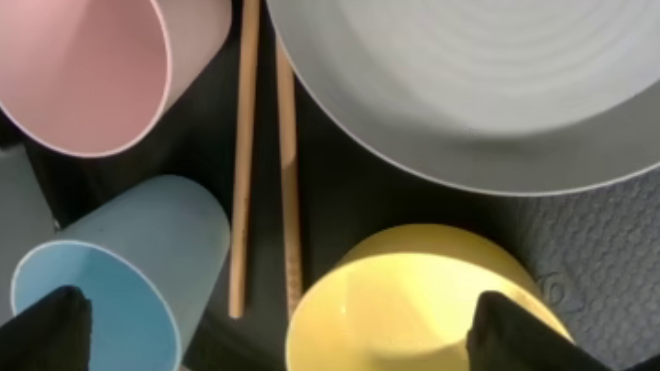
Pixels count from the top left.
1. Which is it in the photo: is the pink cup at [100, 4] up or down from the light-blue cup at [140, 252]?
Up
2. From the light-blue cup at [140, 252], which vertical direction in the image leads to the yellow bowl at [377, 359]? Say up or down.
Down
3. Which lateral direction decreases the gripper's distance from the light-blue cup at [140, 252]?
Left
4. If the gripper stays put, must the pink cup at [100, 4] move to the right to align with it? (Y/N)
Y
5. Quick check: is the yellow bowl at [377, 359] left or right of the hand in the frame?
Right
